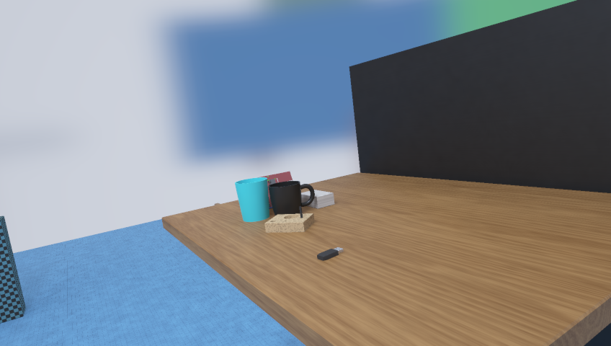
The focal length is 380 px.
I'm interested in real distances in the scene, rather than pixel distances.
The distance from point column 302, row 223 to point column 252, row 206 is 16.1 cm.
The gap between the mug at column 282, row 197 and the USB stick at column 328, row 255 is 25.0 cm.
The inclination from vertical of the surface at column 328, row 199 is 0°.
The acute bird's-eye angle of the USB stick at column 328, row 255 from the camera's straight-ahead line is 53°.
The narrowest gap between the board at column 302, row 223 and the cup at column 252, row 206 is 5.5 cm.
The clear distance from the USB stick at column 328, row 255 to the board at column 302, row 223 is 13.1 cm.
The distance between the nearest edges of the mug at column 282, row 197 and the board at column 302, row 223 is 3.4 cm.
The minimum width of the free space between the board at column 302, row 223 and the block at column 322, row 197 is 10.5 cm.
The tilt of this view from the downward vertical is 82°.
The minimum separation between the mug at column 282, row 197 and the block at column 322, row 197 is 0.7 cm.
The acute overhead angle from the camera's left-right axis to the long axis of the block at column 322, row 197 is 58°.
